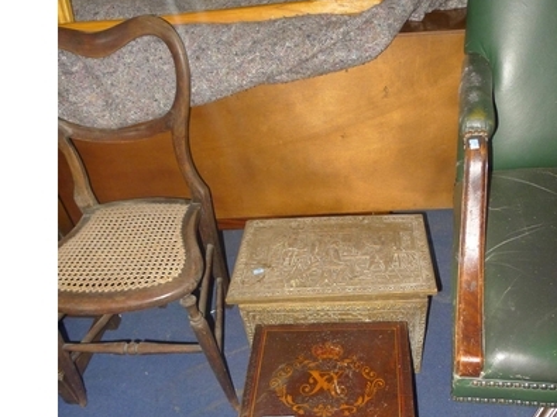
The green leather seat cushion or the cane seat chair located at (x=137, y=233): which one is farther away from the camera?
Answer: cane seat chair
Please report the distance between the lens and pixel (x=98, y=90). Report lengths in feet. Number only.
Answer: 4.7
Along the viewing direction, how far away is pixel (x=147, y=72) (feet)? Number only.
Answer: 4.6
